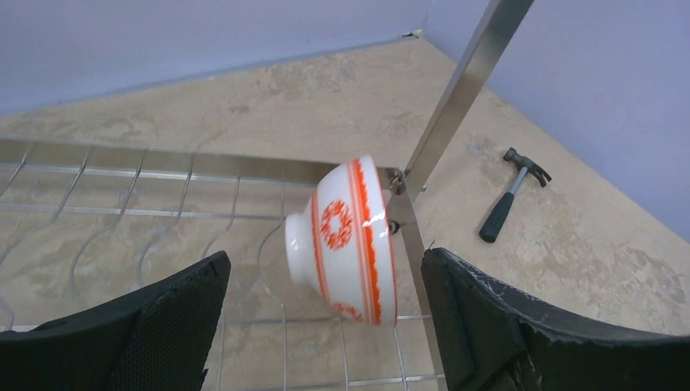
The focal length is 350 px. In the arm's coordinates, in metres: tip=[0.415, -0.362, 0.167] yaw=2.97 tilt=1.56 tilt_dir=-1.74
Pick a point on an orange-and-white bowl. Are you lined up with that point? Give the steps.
Orange-and-white bowl: at (338, 248)
Where the gripper would land, going straight down: (298, 365)
Gap right in the picture ≈ 0.008 m
Gap up in the picture ≈ 0.026 m
Picture right, in the arm's axes = (cos(yaw), sin(yaw)) = (cos(2.97), sin(2.97)) = (-0.985, 0.171)
Picture up, in the arm's axes = (-sin(yaw), cos(yaw)) = (-0.171, -0.985)
Move = gap right × picture right + gap up × picture up = 0.008 × (-0.985, 0.171) + 0.026 × (-0.171, -0.985) = (-0.012, -0.024) m
Target = tip + move = (0.415, -0.362) + (-0.012, -0.024) = (0.403, -0.386) m
Length of the move = √((-0.012)² + (-0.024)²) = 0.027 m
Lined up (within 0.02 m)? 0.027 ≥ 0.02, so no
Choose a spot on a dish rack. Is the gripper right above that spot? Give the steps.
Dish rack: at (115, 213)
Where the gripper would land, going straight down: (298, 365)
Gap right in the picture ≈ -0.170 m
Gap up in the picture ≈ 0.109 m
Picture right, in the arm's axes = (cos(yaw), sin(yaw)) = (cos(2.97), sin(2.97)) = (-0.985, 0.171)
Picture up, in the arm's axes = (-sin(yaw), cos(yaw)) = (-0.171, -0.985)
Move = gap right × picture right + gap up × picture up = -0.170 × (-0.985, 0.171) + 0.109 × (-0.171, -0.985) = (0.149, -0.136) m
Target = tip + move = (0.415, -0.362) + (0.149, -0.136) = (0.564, -0.498) m
Length of the move = √(0.149² + (-0.136)²) = 0.202 m
Lined up (within 0.02 m)? 0.202 ≥ 0.02, so no
